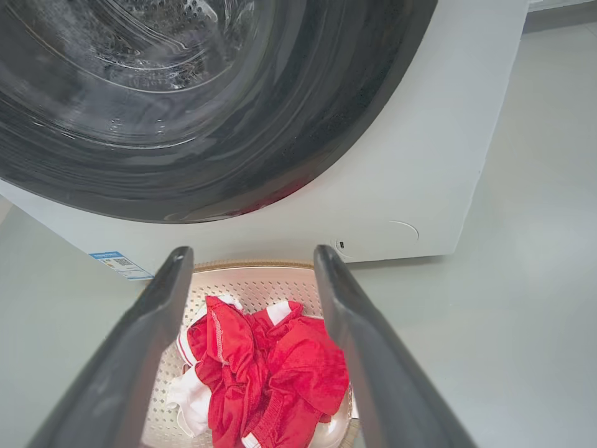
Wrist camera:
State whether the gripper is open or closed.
The gripper is open.
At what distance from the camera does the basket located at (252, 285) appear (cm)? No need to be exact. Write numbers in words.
Forty-four centimetres.
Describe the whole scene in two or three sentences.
A white front-loading washing machine with a large dark round door stands on a pale floor. In front of it is a light-coloured basket with small holes, holding red and white clothes. Two blurry dark gripper fingers reach into view from the bottom.
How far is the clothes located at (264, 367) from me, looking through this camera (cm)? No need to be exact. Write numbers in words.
Thirty-eight centimetres.
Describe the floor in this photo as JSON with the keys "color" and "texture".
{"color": "light grey", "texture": "smooth"}
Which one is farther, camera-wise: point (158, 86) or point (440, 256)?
Point (440, 256).
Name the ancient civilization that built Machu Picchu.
The Inca
